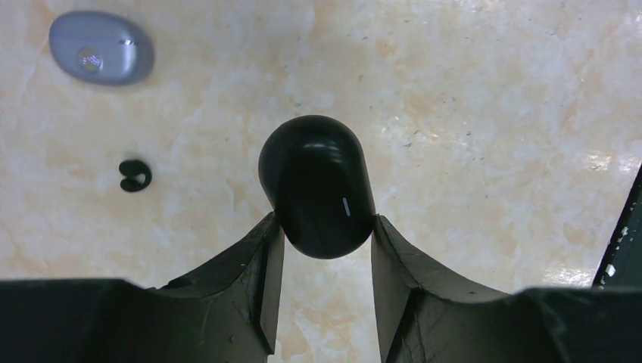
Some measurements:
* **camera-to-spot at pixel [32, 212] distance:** 274 millimetres
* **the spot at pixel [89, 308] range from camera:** 33 millimetres
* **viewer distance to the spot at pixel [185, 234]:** 274 millimetres
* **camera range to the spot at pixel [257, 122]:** 249 millimetres
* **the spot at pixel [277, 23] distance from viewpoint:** 231 millimetres
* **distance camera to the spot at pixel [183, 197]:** 266 millimetres
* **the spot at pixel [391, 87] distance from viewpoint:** 239 millimetres
